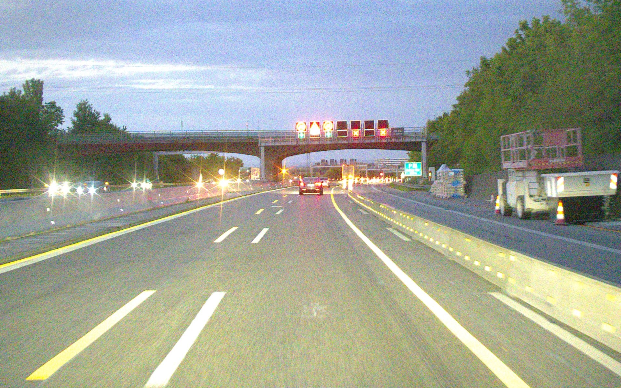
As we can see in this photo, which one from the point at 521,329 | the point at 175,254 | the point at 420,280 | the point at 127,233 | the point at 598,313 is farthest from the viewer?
the point at 127,233

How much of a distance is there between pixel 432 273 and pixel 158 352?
838cm

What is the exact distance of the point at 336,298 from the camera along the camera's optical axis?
13.8 meters

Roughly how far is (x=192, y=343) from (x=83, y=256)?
10696 mm

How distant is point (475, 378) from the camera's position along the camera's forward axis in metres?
8.47

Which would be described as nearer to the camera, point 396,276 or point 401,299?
point 401,299

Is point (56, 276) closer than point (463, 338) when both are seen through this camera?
No

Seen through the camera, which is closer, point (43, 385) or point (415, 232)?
point (43, 385)

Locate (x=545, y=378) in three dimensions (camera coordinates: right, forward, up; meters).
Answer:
(1.79, 8.34, -1.41)

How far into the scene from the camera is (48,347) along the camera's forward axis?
384 inches

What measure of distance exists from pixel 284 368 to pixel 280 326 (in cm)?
250

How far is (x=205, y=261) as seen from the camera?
19.2 metres

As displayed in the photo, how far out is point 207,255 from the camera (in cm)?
2089

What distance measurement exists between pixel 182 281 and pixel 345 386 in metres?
7.95

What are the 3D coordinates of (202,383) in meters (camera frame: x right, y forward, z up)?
(-0.79, 8.23, -1.43)

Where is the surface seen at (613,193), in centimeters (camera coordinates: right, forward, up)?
(908, 3302, -11)

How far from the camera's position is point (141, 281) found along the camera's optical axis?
15.9 meters

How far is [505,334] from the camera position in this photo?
10678 mm

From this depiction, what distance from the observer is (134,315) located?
39.4ft

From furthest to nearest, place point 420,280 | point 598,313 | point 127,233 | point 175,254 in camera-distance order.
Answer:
point 127,233, point 175,254, point 420,280, point 598,313

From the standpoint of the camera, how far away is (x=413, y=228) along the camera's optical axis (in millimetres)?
27440

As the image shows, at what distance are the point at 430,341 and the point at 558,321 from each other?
200 cm

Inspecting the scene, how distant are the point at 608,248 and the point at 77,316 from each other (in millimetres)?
13850
